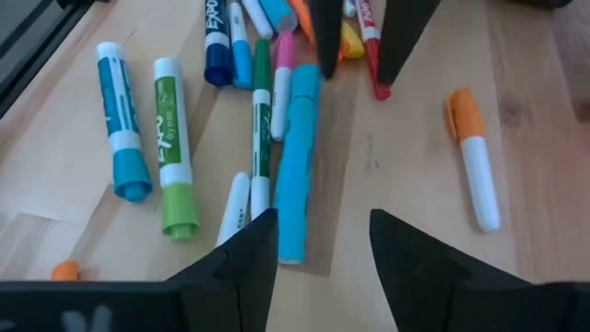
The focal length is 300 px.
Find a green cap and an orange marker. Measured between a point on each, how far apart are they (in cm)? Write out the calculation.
Green cap: at (181, 225), depth: about 14.5 cm
Orange marker: at (466, 124), depth: about 16.8 cm
Offset in the image plane: about 16.1 cm
Depth offset = 16.8 - 14.5 = 2.3 cm
Straight-line distance = sqrt(offset in the image plane^2 + depth offset^2) = sqrt(16.1^2 + 2.3^2) = 16.3 cm
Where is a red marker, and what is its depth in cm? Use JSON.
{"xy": [370, 31], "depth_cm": 20.8}
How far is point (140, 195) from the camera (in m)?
0.160
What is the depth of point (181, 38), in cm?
22.4
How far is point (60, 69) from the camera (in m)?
0.215
